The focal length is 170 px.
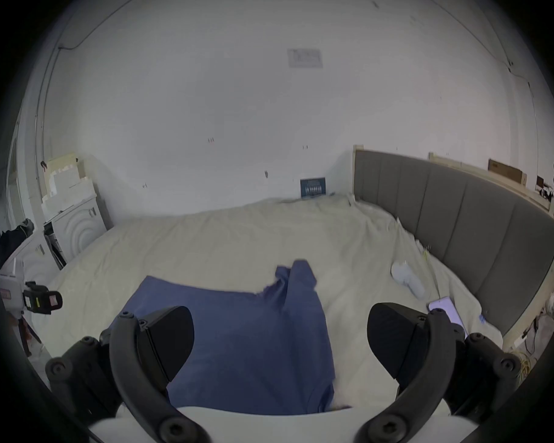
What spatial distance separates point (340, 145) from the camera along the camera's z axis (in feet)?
3.41

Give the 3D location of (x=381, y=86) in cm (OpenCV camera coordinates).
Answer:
(74.2, -97.9, 83.5)

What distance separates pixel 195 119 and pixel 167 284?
101.6cm

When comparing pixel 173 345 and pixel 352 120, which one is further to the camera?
pixel 352 120

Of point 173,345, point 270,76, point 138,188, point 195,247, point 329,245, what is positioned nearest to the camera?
point 173,345

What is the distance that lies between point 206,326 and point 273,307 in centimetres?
17.1

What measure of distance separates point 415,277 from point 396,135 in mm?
1157

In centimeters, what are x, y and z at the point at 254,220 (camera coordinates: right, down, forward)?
(-11.2, -0.6, 86.0)

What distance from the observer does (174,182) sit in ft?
3.62

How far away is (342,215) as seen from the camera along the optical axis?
30.02 inches

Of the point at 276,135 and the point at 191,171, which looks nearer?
the point at 276,135

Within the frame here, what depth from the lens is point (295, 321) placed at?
1.093 ft

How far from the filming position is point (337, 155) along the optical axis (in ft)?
3.50

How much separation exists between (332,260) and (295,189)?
0.74 m

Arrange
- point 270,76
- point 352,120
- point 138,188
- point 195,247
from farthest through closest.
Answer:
1. point 138,188
2. point 352,120
3. point 270,76
4. point 195,247

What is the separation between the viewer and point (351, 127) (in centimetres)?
98.5

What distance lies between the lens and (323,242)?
59.7 centimetres

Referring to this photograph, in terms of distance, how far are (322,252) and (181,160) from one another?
1094 mm

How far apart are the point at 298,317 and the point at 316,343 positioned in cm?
7.1

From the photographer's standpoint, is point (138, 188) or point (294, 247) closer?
point (294, 247)

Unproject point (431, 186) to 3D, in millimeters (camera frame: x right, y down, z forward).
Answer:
(490, -113, 394)

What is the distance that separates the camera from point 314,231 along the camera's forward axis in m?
0.68

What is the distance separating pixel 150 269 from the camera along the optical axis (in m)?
0.54
